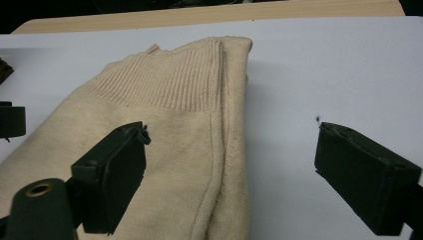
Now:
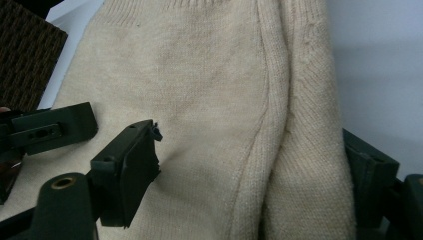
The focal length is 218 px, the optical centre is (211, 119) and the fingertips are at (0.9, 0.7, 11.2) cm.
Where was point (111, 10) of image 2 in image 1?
[103, 86]
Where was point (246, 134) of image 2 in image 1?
[199, 192]
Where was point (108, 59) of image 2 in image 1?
[97, 123]
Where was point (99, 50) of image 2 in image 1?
[89, 114]
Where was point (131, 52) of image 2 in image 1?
[118, 123]
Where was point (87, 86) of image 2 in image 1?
[66, 138]
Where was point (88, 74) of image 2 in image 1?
[69, 128]
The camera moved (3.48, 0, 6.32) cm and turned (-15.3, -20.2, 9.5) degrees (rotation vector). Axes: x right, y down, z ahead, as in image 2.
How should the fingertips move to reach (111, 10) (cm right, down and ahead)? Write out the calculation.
Same point in image 1: (103, 86)
Lens distortion: small
Without the rotation = (103, 86) rotated by (15.3, 20.2, -9.5) degrees = (175, 41)
Shift in x = 175 − 111 = 64 px
Pixels from centre = 175 − 211 = -36 px
Depth = (focal length × move right − pixels from centre × move ahead) / shift = (218 × 3.48 − (-36) × 6.32) / 64 = (758.64 − (-227.52)) / 64 = 986.16 / 64 = 15.4 cm
Right of the camera = (x − centre x) × depth / focal length = (111 − 211) × 15.4 / 218 = -7.1 cm
Down from the camera = (y − centre y) × depth / focal length = (10 − 119) × 15.4 / 218 = -7.7 cm
Offset = (right, down, depth) − fingertips = (-7.1, -7.7, 15.4) − (0.9, 0.7, 11.2) = (-8.0, -8.4, 4.2) cm
If I closed now, would that point be between the fingertips? no
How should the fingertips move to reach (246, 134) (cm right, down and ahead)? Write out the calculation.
Same point in image 1: (199, 192)
Lens distortion: small
Without the rotation = (199, 192) rotated by (15.3, 20.2, -9.5) degrees = (284, 127)
Shift in x = 284 − 246 = 38 px
Pixels from centre = 284 − 211 = 73 px
Depth = (focal length × move right − pixels from centre × move ahead) / shift = (218 × 3.48 − 73 × 6.32) / 38 = (758.64 − 461.36) / 38 = 297.28 / 38 = 7.8 cm
Right of the camera = (x − centre x) × depth / focal length = (246 − 211) × 7.8 / 218 = 1.3 cm
Down from the camera = (y − centre y) × depth / focal length = (134 − 119) × 7.8 / 218 = 0.5 cm
Offset = (right, down, depth) − fingertips = (1.3, 0.5, 7.8) − (0.9, 0.7, 11.2) = (0.4, -0.2, -3.4) cm
If I closed now, would that point be between the fingertips? maybe
